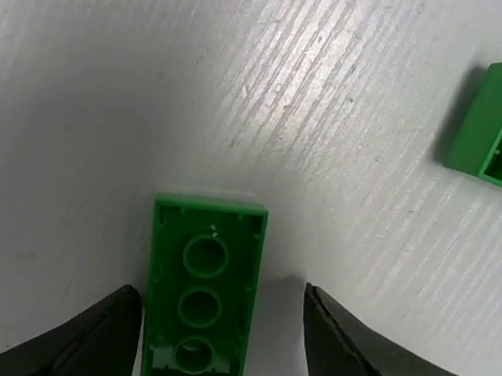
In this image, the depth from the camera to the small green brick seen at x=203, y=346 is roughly 0.14 m.
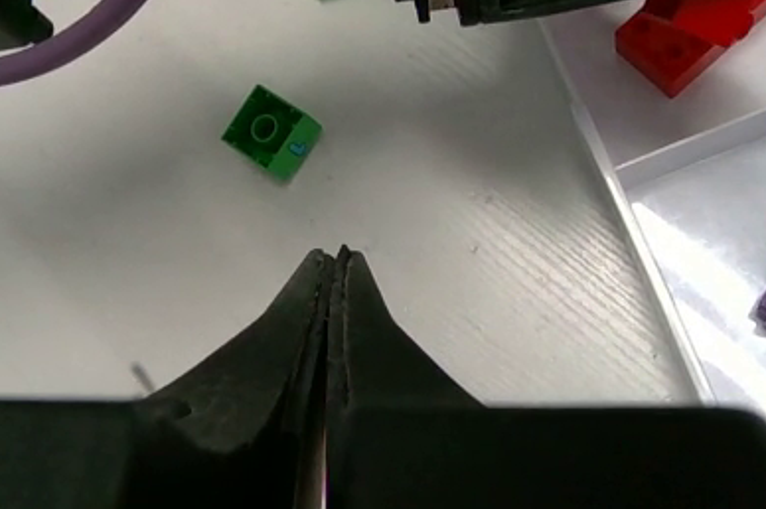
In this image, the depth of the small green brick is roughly 0.37 m.
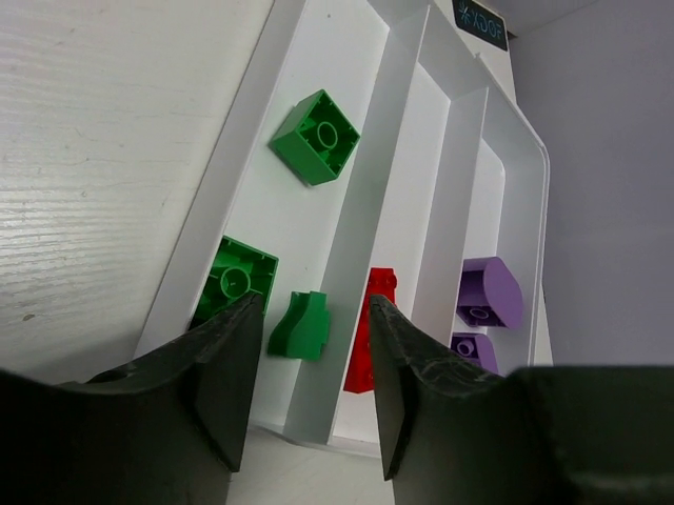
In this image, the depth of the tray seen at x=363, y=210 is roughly 0.22 m.
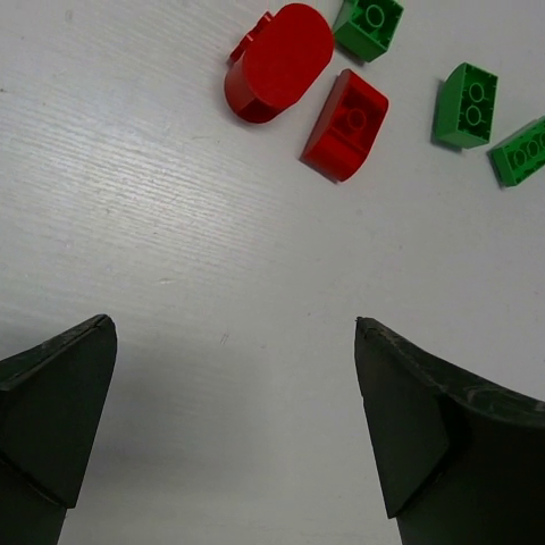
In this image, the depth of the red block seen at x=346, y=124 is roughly 0.26 m.
